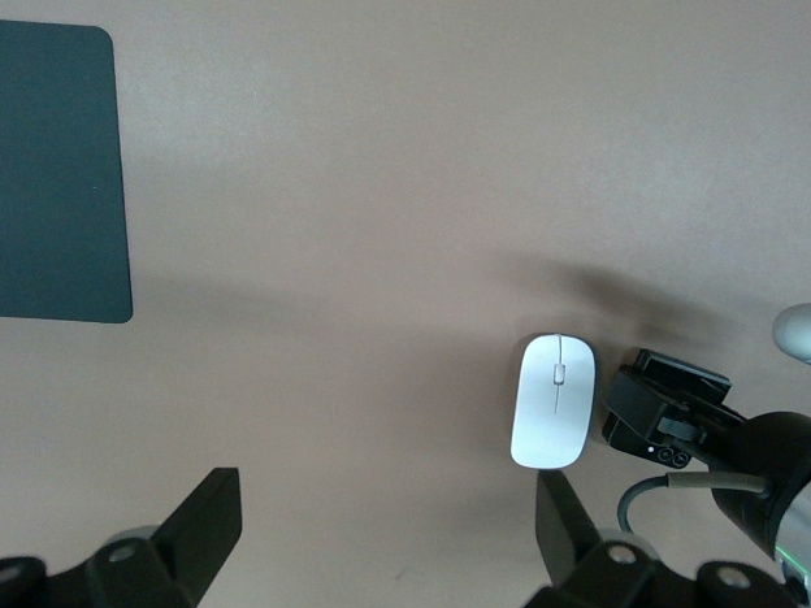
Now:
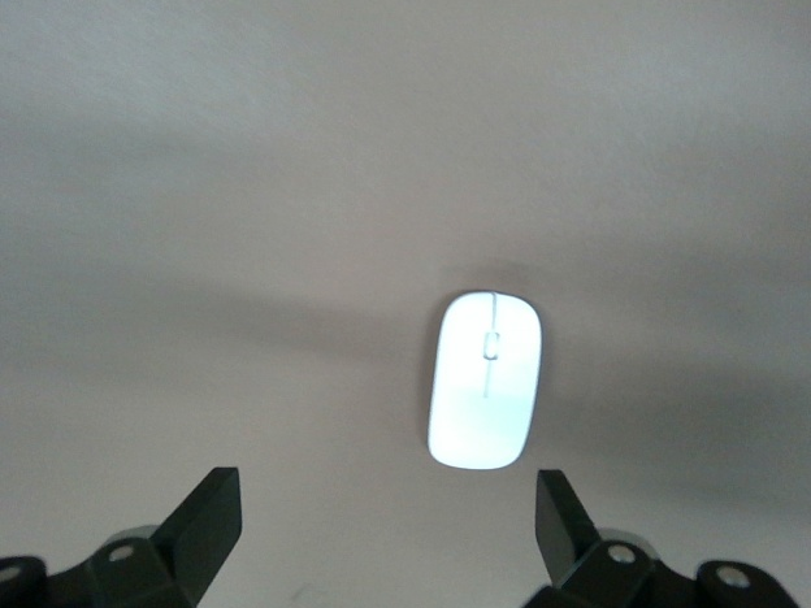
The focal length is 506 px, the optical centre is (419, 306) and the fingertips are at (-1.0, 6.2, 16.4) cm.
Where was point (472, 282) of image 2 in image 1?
[544, 326]
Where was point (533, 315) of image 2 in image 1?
[589, 351]
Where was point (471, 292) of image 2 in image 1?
[543, 335]
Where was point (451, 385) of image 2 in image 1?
[529, 403]
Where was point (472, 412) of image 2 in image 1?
[544, 424]
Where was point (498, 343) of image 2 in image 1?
[564, 372]
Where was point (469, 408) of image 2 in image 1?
[542, 421]
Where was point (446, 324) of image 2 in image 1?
[525, 358]
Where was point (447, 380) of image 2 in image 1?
[527, 400]
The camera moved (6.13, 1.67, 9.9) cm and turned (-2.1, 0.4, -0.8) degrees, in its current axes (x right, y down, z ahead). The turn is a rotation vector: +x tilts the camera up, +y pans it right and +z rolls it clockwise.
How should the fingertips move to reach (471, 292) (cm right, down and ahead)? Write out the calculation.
In image 1: (543, 335)
Lens distortion: small
Corrected for the turn = (543, 335) rotated by (2.1, -0.4, 0.8) degrees = (539, 318)
Parallax in x = 539 − 471 = 68 px
Pixels from centre = 539 − 419 = 120 px
Depth = (focal length × move right − pixels from centre × move ahead) ÷ parallax = (506 × 6.13 − 120 × 9.9) ÷ 68 = (3101.78 − 1188) ÷ 68 = 1913.78 ÷ 68 = 28.1 cm
Right of the camera = (x − centre x) × depth ÷ focal length = (471 − 419) × 28.1 ÷ 506 = 2.9 cm
Down from the camera = (y − centre y) × depth ÷ focal length = (292 − 306) × 28.1 ÷ 506 = -0.8 cm
Offset = (right, down, depth) − fingertips = (2.9, -0.8, 28.1) − (-1.0, 6.2, 16.4) = (3.9, -7.0, 11.7) cm
Between the fingers? no
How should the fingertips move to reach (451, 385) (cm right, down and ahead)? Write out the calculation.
In image 1: (529, 403)
Lens distortion: small
Corrected for the turn = (529, 403) rotated by (2.1, -0.4, 0.8) degrees = (523, 385)
Parallax in x = 523 − 451 = 72 px
Pixels from centre = 523 − 419 = 104 px
Depth = (focal length × move right − pixels from centre × move ahead) ÷ parallax = (506 × 6.13 − 104 × 9.9) ÷ 72 = (3101.78 − 1029.6) ÷ 72 = 2072.18 ÷ 72 = 28.8 cm
Right of the camera = (x − centre x) × depth ÷ focal length = (451 − 419) × 28.8 ÷ 506 = 1.8 cm
Down from the camera = (y − centre y) × depth ÷ focal length = (385 − 306) × 28.8 ÷ 506 = 4.5 cm
Offset = (right, down, depth) − fingertips = (1.8, 4.5, 28.8) − (-1.0, 6.2, 16.4) = (2.8, -1.7, 12.4) cm
Between the fingers? no
